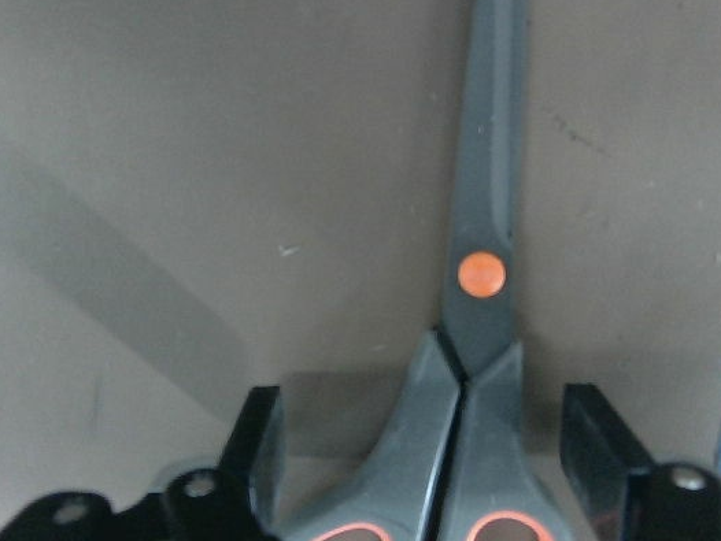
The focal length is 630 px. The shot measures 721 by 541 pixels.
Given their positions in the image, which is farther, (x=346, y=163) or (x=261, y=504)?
(x=346, y=163)

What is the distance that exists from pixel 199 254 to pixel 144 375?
3.2 cm

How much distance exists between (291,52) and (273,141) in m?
0.02

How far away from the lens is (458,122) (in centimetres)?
13.7

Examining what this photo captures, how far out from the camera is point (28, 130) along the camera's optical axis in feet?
0.46

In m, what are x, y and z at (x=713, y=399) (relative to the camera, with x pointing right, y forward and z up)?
(0.082, 0.145, -0.030)

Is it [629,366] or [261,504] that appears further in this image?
[629,366]

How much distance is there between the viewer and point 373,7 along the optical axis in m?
0.13

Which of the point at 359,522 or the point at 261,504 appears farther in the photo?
the point at 359,522

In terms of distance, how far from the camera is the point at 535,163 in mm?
138

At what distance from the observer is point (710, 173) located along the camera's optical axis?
0.14 meters

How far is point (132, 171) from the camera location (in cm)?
14.2

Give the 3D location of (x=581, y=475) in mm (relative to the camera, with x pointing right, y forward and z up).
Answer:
(45, 129, -42)

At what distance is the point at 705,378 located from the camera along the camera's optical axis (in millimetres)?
145

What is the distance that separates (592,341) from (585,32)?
0.07 m

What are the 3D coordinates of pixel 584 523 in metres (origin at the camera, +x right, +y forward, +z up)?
(0.054, 0.154, -0.061)

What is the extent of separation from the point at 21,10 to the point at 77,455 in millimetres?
101

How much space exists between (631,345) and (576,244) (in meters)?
0.03

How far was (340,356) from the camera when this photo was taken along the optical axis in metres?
0.15

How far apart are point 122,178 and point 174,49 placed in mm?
31

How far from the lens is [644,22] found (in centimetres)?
13.1
